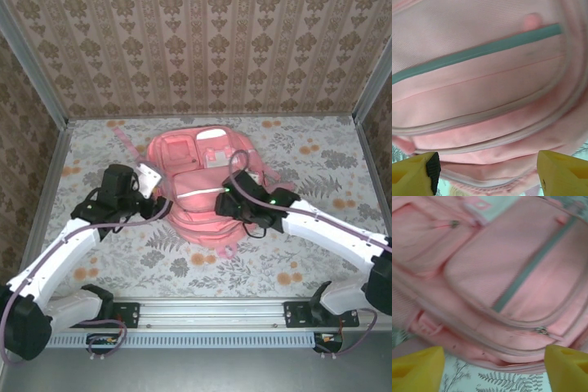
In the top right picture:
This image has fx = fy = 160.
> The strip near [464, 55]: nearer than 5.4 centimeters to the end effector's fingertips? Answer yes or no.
no
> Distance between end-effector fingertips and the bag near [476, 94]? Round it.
6 centimeters
